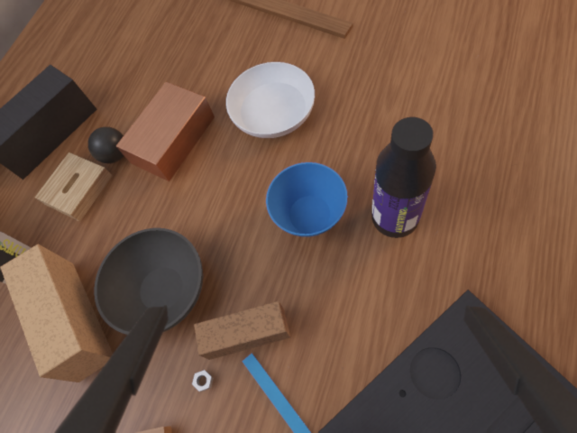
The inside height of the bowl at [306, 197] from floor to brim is 3.9 centimeters.
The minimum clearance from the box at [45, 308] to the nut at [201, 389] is 8.7 centimeters.
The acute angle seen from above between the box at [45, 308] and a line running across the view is 57°.
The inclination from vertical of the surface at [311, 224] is 90°.
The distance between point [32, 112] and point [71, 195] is 10.8 centimeters.
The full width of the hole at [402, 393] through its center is 0.6 centimeters.
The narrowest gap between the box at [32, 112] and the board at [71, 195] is 3.8 centimeters.
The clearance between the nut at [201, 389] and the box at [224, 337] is 1.0 centimeters.
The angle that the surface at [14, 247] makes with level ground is 90°.
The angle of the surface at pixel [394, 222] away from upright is 0°.
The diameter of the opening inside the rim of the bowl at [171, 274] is 10.2 centimeters.
